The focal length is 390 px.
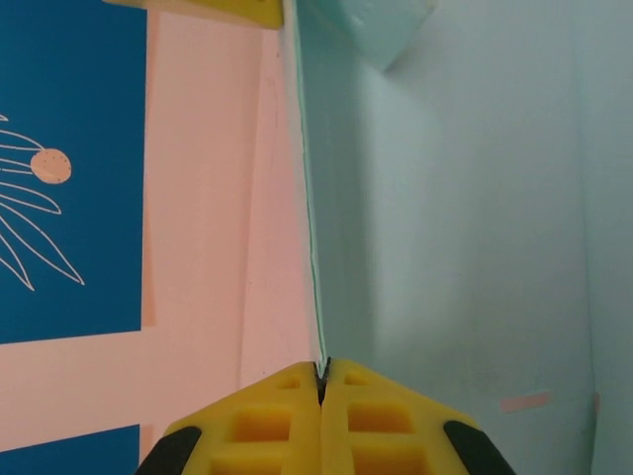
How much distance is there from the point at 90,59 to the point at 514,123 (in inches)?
17.14

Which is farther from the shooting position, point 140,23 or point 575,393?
point 140,23

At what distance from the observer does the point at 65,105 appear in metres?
0.40

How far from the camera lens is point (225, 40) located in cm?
45.5

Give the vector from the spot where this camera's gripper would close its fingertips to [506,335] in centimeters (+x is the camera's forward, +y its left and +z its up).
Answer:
(2.7, -5.8, 0.4)

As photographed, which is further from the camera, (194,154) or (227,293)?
(227,293)

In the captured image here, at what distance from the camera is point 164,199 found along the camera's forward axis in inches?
17.96

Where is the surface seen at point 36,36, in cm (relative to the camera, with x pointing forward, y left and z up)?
(37.9, 27.6, 19.7)

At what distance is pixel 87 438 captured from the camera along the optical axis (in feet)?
1.52

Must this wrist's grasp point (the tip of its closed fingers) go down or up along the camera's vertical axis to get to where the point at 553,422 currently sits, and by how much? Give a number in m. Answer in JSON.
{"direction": "down", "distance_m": 0.021}

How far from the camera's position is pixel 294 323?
0.37 m

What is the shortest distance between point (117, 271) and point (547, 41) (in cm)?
45.8

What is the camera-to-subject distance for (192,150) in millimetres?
460

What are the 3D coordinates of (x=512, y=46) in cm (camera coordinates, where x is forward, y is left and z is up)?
(12.1, -6.2, 6.0)

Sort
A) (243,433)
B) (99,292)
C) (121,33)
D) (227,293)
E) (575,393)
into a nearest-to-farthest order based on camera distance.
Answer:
(243,433), (575,393), (121,33), (99,292), (227,293)

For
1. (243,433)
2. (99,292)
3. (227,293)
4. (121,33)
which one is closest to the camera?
(243,433)

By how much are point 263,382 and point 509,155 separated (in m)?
0.10

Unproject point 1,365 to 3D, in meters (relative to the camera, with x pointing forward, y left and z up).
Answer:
(0.413, 0.338, -0.138)

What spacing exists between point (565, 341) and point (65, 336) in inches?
19.14

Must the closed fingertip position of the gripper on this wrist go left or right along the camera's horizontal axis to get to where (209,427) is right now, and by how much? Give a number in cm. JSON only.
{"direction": "left", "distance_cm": 1.9}

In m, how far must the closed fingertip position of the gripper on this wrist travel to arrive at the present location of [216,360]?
0.46

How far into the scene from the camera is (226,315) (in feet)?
1.68

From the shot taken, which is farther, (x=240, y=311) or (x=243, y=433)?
(x=240, y=311)

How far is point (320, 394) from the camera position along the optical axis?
0.243ft

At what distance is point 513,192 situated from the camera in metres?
0.12

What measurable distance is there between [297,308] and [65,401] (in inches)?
12.14

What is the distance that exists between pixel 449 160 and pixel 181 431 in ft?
0.36
